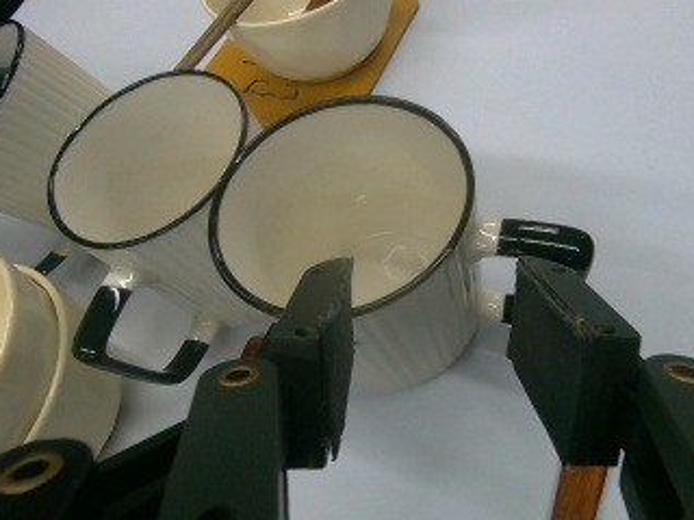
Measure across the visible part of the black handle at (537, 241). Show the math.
Physical span ≈ 2.9 cm
Edge pixels: (499, 232), (594, 256)
Apparent span = √((594 - 499)² + (256 - 232)²) = 98 px
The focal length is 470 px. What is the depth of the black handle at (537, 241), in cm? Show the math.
Depth = focal length × physical span / apparent span = 470 × 2.9 / 98 = 13.9 cm
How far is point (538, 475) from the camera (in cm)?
19.0
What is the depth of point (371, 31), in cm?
28.4
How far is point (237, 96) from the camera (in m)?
0.19
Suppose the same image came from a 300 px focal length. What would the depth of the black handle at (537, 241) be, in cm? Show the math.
Depth = focal length × physical span / apparent span = 300 × 2.9 / 98 = 8.9 cm
